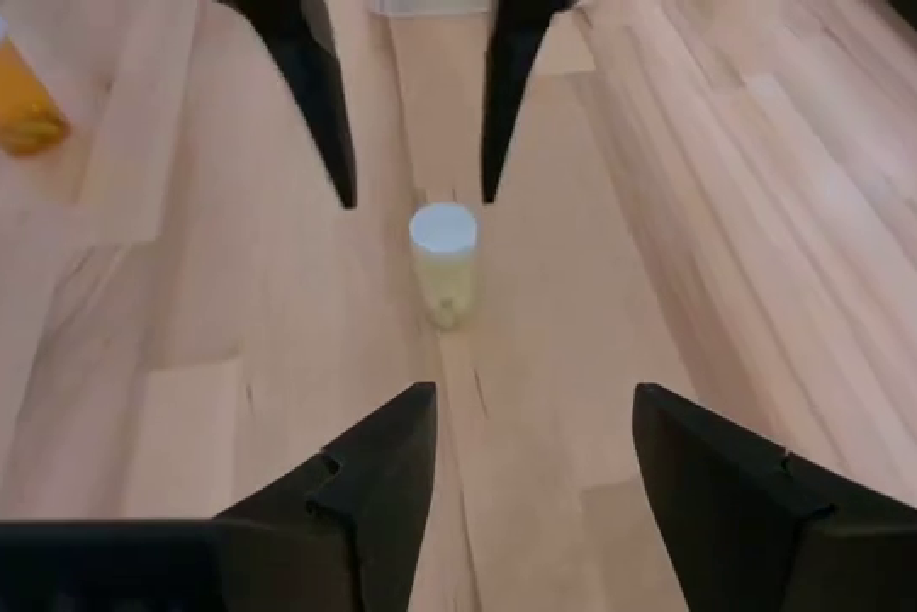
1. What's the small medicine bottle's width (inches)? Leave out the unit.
1.0
